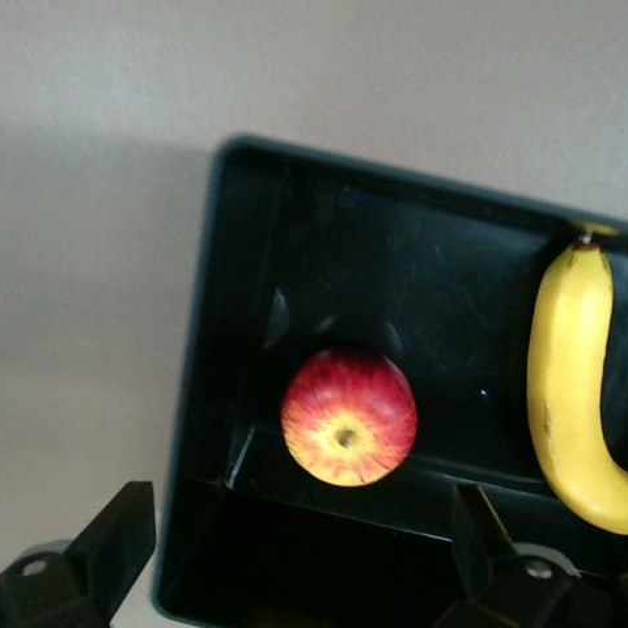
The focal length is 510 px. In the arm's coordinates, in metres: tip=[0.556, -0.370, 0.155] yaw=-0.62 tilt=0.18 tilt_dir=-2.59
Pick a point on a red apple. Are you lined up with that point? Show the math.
Red apple: pixel (349, 418)
Spot straight below the gripper: (327, 395)
Error right in the picture: about 0.011 m
Error up in the picture: about -0.010 m
Picture right, in the arm's axes = (cos(yaw), sin(yaw)) = (cos(-0.62), sin(-0.62)) = (0.814, -0.581)
Picture up, in the arm's axes = (-sin(yaw), cos(yaw)) = (0.581, 0.814)
Move = error right * picture right + error up * picture up = 0.011 * (0.814, -0.581) + (-0.010) * (0.581, 0.814) = (0.003, -0.015) m
Goal = tip + move = (0.556, -0.370) + (0.003, -0.015) = (0.559, -0.385) m
Length of the move = sqrt(0.003^2 + (-0.015)^2) = 0.015 m
Lined up (within 0.02 m)? 0.015 < 0.02, so yes
